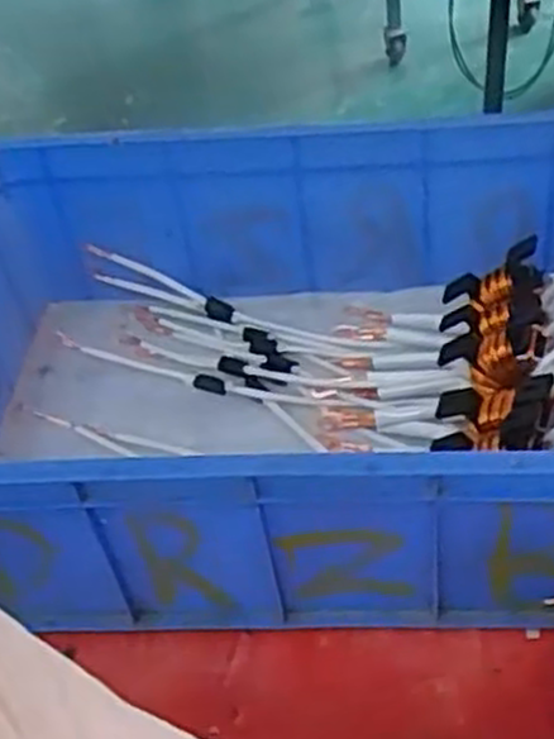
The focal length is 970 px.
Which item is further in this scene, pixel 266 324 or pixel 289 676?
pixel 266 324

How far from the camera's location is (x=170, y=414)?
3.022ft

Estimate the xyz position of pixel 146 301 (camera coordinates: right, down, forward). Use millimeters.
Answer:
(-133, -68, 1014)

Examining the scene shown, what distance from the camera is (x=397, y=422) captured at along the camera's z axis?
2.762 ft

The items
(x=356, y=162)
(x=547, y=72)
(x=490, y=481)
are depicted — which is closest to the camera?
(x=490, y=481)

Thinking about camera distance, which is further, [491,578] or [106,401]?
[106,401]

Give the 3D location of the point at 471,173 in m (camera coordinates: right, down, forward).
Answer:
(0.178, -0.178, 0.896)

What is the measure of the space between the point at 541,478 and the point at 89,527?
1.031 ft

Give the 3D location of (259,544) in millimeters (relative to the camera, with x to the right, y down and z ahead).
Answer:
(-12, 125, 687)

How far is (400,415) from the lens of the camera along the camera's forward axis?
0.84m

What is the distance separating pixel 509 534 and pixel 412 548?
70mm

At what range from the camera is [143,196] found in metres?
0.95

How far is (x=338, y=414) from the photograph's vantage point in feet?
2.89

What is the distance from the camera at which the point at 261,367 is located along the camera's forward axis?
92.4 centimetres

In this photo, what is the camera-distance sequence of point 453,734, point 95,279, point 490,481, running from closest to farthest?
point 490,481 < point 453,734 < point 95,279

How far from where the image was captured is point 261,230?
96.2 centimetres

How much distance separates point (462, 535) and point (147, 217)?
1.561 feet

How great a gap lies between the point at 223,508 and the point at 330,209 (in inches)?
15.36

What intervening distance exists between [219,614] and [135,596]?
65mm

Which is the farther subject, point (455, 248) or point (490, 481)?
point (455, 248)

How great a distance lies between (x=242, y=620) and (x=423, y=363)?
29.0 centimetres

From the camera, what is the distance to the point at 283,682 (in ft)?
2.33

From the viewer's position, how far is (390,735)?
0.67 metres
